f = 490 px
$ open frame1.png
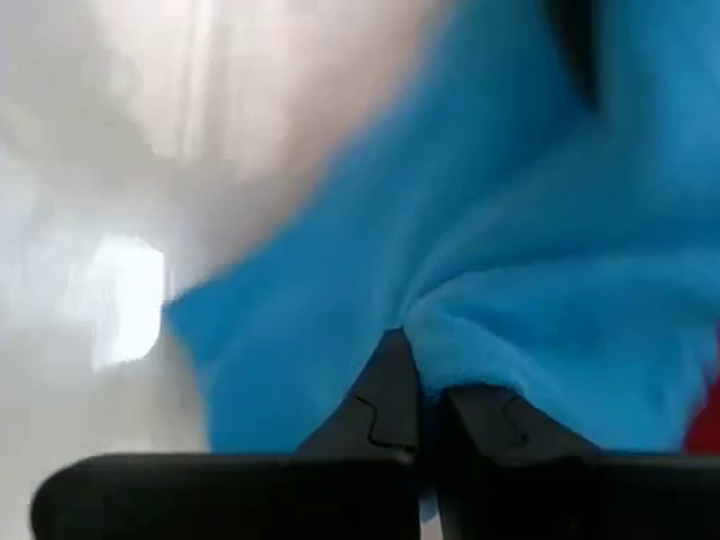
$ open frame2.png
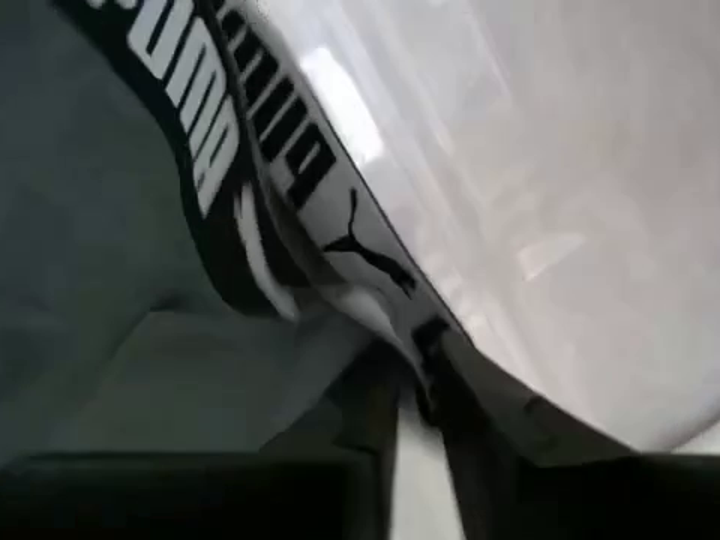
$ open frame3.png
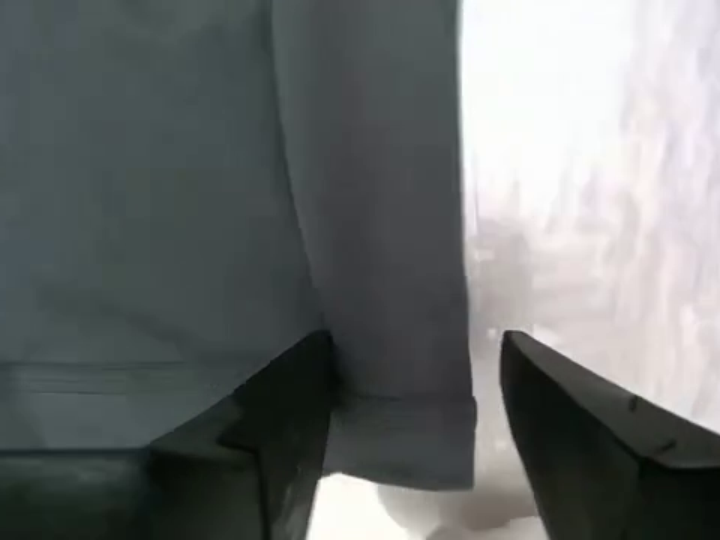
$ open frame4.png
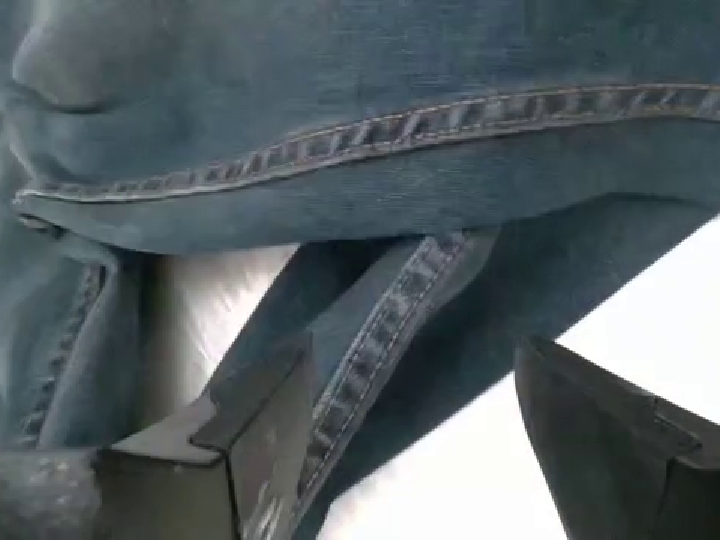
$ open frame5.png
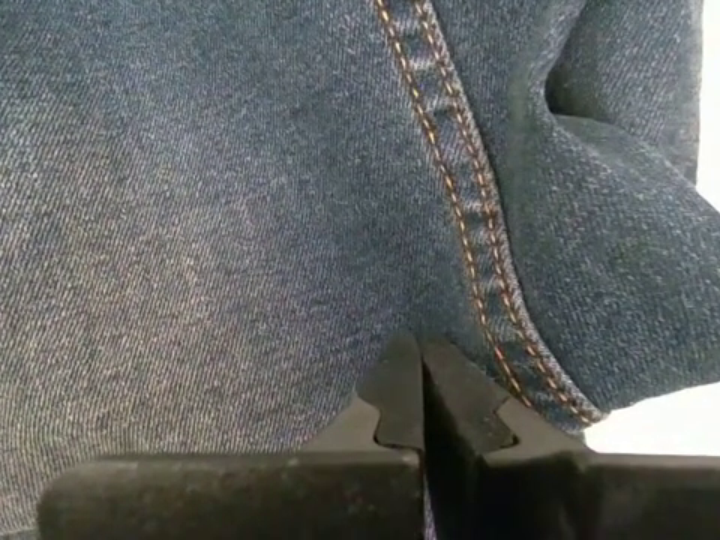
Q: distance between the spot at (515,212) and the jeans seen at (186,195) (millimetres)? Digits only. 73
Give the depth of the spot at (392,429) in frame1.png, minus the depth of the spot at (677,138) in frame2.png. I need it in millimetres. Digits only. -130
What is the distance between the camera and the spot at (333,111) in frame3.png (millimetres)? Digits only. 106
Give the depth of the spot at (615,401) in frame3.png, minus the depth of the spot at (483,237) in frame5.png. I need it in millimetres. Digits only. -31
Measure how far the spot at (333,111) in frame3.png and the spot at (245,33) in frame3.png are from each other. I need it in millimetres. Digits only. 25
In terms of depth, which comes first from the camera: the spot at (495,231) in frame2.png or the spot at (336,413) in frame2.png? spot at (336,413) in frame2.png
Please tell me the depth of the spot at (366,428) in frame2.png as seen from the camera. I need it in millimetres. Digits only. 64
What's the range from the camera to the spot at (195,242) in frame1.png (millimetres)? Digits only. 214
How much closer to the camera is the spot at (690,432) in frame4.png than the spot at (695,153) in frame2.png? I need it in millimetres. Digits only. 133
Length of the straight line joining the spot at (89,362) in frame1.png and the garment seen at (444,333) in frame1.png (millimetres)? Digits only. 148
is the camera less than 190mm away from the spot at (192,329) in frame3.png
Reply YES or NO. YES
